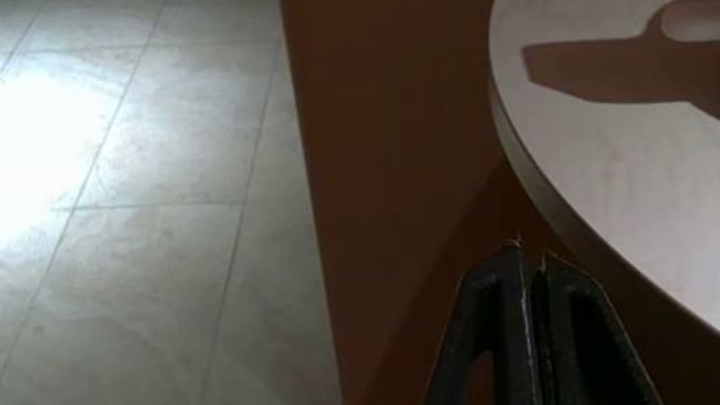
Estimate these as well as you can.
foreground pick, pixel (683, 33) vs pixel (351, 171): pixel (683, 33)
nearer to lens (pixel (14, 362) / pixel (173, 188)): pixel (14, 362)
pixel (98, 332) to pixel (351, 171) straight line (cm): 66.1
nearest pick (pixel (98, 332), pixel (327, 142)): pixel (327, 142)
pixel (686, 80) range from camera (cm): 38.9
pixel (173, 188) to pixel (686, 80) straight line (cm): 128.3
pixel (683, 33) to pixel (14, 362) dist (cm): 115.5
